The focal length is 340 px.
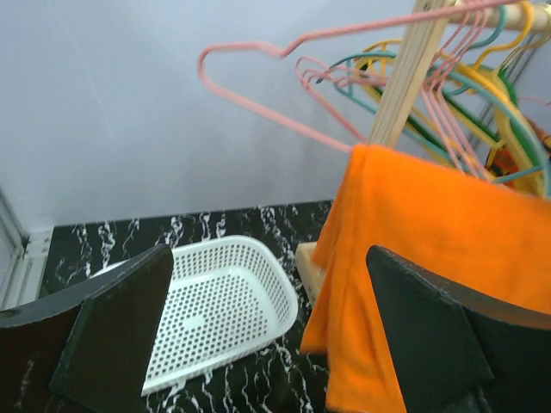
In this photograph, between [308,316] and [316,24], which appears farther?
[308,316]

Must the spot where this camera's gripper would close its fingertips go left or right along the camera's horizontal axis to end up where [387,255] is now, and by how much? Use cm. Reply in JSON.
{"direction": "right", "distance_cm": 4.4}

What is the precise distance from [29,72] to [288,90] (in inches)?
18.17

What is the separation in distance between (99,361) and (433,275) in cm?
10.0

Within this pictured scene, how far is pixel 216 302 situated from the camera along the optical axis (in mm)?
676

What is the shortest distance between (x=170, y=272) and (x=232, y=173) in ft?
2.25

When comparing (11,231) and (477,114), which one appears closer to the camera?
(11,231)

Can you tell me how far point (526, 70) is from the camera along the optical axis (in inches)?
32.59

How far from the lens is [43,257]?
0.71 meters

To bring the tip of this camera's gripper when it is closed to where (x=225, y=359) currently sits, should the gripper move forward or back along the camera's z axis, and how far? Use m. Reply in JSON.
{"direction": "forward", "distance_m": 0.382}

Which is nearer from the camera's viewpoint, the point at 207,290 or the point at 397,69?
the point at 397,69

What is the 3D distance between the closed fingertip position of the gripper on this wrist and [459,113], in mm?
437

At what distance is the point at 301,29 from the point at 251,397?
664 millimetres

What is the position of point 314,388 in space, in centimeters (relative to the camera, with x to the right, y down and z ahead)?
(6.6, 31.4, 58.4)

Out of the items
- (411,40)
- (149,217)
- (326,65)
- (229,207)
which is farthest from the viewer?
(229,207)

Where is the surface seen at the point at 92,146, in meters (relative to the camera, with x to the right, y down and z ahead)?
(-0.367, -0.126, 0.664)

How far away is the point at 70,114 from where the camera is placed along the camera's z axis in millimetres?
608

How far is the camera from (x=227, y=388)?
1.849 feet

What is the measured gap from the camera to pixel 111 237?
766mm

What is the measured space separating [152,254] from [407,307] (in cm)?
9.2

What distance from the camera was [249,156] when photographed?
79.5cm

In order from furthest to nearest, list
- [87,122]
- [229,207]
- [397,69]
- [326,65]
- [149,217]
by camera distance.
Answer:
[229,207]
[149,217]
[326,65]
[87,122]
[397,69]

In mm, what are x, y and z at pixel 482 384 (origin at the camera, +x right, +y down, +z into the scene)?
(44, 38, 72)

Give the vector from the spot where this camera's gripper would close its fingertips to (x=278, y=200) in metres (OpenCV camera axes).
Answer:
(0.007, -0.046, 0.779)

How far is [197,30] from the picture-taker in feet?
1.89

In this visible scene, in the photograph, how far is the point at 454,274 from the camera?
27.7 cm

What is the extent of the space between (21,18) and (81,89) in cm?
12.1
